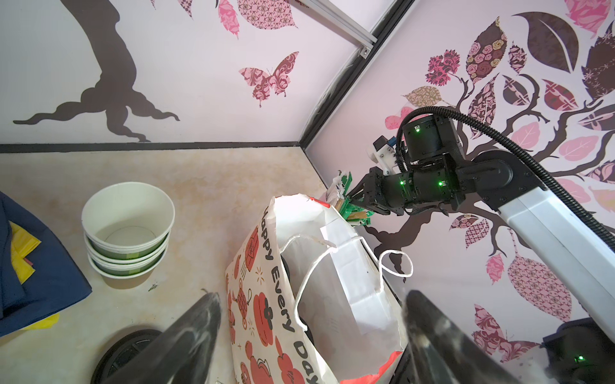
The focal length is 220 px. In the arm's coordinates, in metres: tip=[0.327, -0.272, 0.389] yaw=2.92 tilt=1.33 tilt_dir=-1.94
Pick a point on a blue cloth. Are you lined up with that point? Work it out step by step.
Blue cloth: at (56, 287)
Where the gripper would land, going straight down: below the picture
Offset right in the picture ≈ -0.171 m
Offset up in the picture ≈ 0.078 m
Picture right, in the arm's axes = (cos(yaw), sin(yaw)) = (cos(2.92), sin(2.92)) = (-0.976, 0.220)
Picture up, in the arm's axes = (-sin(yaw), cos(yaw)) = (-0.220, -0.976)
Move = offset right × picture right + offset up × picture up = -0.171 × (-0.976, 0.220) + 0.078 × (-0.220, -0.976) = (0.150, -0.114) m
Goal = tip + move = (0.327, -0.272) + (0.150, -0.114) = (0.477, -0.386) m
Length of the move = √(0.150² + (-0.114)²) = 0.188 m
Lined up (within 0.02 m)? 0.188 ≥ 0.02, so no
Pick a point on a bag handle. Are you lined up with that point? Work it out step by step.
Bag handle: at (332, 248)
Where the gripper would land, going straight down: below the picture
Offset right in the picture ≈ 0.119 m
Offset up in the picture ≈ 0.132 m
Picture right, in the arm's axes = (cos(yaw), sin(yaw)) = (cos(2.92), sin(2.92)) = (-0.976, 0.220)
Picture up, in the arm's axes = (-sin(yaw), cos(yaw)) = (-0.220, -0.976)
Move = offset right × picture right + offset up × picture up = 0.119 × (-0.976, 0.220) + 0.132 × (-0.220, -0.976) = (-0.145, -0.103) m
Goal = tip + move = (0.327, -0.272) + (-0.145, -0.103) = (0.182, -0.375) m
Length of the move = √((-0.145)² + (-0.103)²) = 0.178 m
Lined up (within 0.02 m)? 0.178 ≥ 0.02, so no
